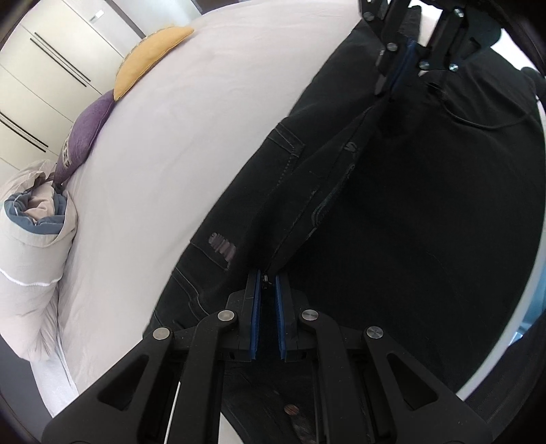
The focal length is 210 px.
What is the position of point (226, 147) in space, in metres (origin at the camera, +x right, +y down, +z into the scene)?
(-0.059, -0.102, 0.270)

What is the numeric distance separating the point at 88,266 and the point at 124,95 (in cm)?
70.7

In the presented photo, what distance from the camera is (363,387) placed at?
5.4 cm

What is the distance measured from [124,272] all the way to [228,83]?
1.214 ft

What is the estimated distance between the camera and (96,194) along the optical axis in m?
0.401

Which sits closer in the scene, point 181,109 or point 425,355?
point 425,355

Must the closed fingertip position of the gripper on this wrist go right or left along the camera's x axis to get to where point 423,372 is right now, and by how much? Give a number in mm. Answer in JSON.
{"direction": "right", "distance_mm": 50}

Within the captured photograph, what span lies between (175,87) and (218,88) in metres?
0.178

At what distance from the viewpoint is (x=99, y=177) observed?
1.387 ft

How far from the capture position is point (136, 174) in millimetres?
339

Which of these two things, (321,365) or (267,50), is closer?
(321,365)

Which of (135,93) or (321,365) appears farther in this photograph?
(135,93)

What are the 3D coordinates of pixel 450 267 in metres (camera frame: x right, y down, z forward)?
(0.153, 0.037, 0.131)

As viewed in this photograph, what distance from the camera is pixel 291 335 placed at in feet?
0.240

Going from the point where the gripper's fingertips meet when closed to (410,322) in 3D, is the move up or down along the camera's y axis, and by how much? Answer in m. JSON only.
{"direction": "down", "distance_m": 0.044}

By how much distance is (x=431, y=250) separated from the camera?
14.2 centimetres

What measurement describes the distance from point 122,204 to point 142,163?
8.6 cm

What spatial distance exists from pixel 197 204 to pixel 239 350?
0.724 feet

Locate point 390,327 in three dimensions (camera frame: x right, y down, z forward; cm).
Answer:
(9.4, 8.1, 13.5)

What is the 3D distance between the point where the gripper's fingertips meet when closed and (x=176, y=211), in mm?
194

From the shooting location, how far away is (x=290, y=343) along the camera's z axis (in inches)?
2.73

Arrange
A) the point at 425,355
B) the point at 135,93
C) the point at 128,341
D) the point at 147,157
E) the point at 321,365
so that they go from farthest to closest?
the point at 135,93 → the point at 147,157 → the point at 128,341 → the point at 425,355 → the point at 321,365

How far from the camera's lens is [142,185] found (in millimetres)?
320

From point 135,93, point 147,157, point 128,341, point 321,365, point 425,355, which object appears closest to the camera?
point 321,365

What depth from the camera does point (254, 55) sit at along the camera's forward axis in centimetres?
33.1

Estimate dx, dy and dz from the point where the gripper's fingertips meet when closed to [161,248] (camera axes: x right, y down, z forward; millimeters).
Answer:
(-147, -2, 131)

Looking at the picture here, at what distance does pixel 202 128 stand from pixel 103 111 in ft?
2.339
